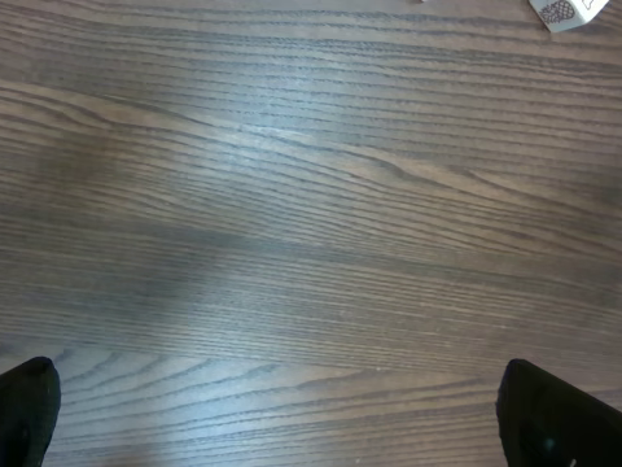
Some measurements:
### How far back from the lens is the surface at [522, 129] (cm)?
It's about 32.3 cm away.

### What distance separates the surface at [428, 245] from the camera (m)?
The surface at [428, 245] sits about 0.322 m away.

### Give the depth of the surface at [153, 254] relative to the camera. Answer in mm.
265 mm from the camera.

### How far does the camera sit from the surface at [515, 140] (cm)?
About 32.4 cm from the camera.

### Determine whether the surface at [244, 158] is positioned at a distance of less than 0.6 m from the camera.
Yep

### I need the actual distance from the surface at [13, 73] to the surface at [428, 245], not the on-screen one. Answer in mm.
It comes to 291 mm.

